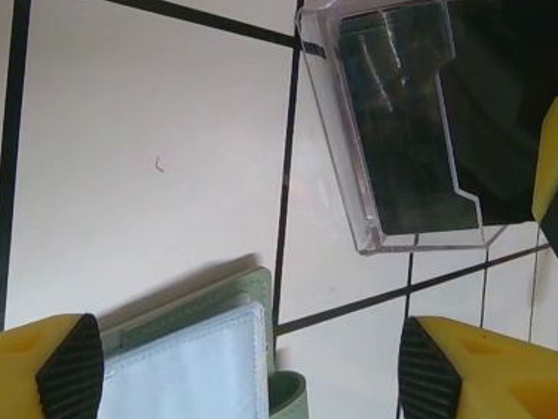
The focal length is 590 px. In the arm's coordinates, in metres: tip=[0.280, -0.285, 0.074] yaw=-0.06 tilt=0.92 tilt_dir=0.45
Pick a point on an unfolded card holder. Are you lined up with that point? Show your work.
Unfolded card holder: pixel (178, 385)
Going straight down, the gripper lands at: (38, 263)
Gap right in the image ≈ 0.033 m
Gap up in the image ≈ -0.038 m
Image right, in the arm's axes = (cos(yaw), sin(yaw)) = (cos(-0.06), sin(-0.06)) = (0.998, -0.060)
Image up, in the arm's axes = (-sin(yaw), cos(yaw)) = (0.060, 0.998)
Move = gap right × image right + gap up × image up = 0.033 × (0.998, -0.060) + (-0.038) × (0.060, 0.998) = (0.031, -0.040) m
Target = tip + move = (0.280, -0.285) + (0.031, -0.040) = (0.311, -0.325) m
Distance to move = √(0.031² + (-0.040)²) = 0.051 m
Lined up (within 0.02 m)? 0.051 ≥ 0.02, so no
